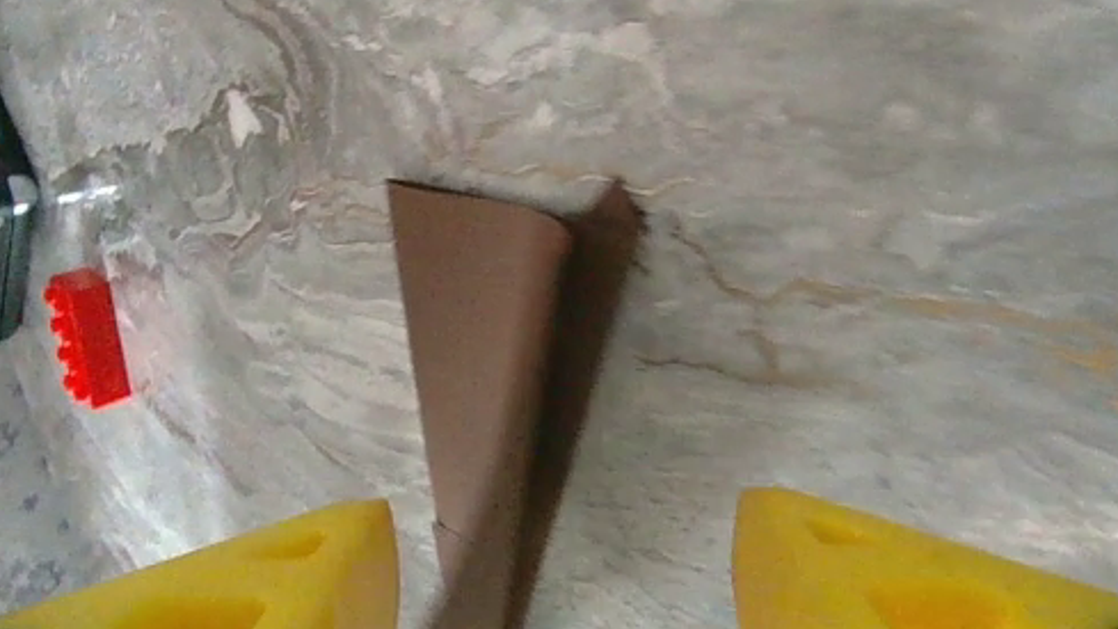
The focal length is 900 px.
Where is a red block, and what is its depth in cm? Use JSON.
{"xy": [83, 312], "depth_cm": 43.0}
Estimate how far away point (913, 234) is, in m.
0.129
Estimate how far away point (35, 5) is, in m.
0.414
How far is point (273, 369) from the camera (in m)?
0.312
